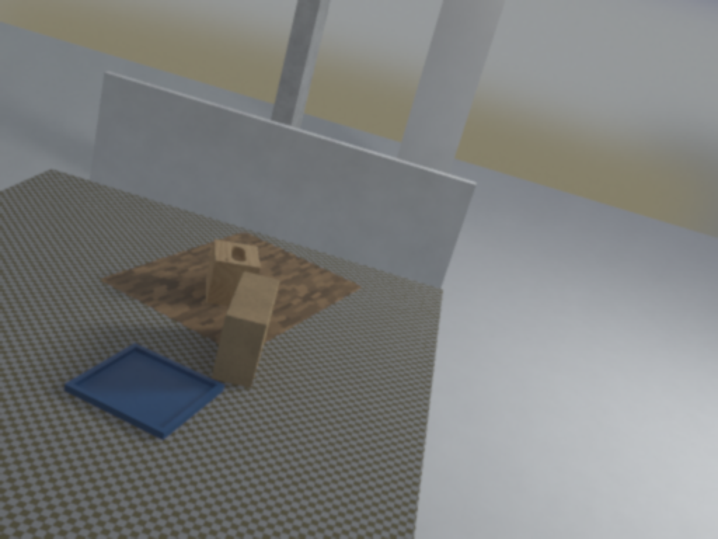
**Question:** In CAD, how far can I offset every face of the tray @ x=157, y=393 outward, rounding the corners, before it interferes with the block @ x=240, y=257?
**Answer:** 19.2 cm

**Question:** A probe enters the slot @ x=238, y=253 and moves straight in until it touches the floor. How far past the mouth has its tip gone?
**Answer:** 1.6 cm

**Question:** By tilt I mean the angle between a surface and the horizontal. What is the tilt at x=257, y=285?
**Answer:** 0 deg

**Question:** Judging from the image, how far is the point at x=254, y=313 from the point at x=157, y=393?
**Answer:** 15.7 cm

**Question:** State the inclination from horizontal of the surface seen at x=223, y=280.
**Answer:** 90 deg

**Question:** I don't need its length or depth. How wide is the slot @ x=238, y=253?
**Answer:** 2.3 cm

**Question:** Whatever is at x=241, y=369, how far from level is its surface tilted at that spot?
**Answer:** 90 deg

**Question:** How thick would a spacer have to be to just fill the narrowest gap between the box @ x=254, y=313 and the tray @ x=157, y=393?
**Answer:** 1.3 cm

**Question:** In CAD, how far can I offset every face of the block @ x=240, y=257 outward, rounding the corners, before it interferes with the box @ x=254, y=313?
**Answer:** 7.4 cm

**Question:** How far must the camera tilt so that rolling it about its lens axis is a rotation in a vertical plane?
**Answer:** 22 deg

